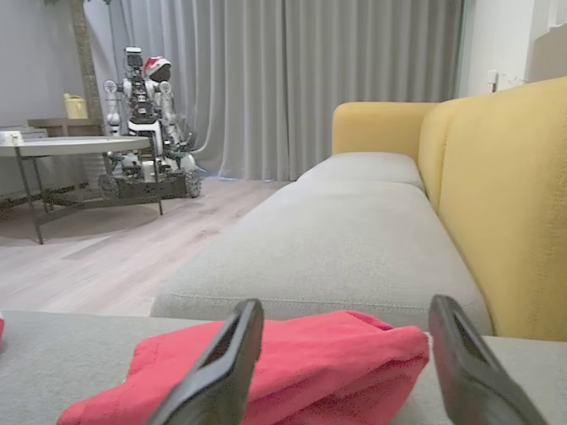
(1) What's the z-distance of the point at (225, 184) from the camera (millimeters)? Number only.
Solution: 3817
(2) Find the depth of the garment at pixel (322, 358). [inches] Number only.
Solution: 9.2
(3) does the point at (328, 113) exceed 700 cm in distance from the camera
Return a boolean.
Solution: false
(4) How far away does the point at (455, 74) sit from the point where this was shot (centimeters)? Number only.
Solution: 341.4
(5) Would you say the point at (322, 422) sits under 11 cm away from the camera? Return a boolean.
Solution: false
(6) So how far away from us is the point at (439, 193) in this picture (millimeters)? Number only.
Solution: 1583
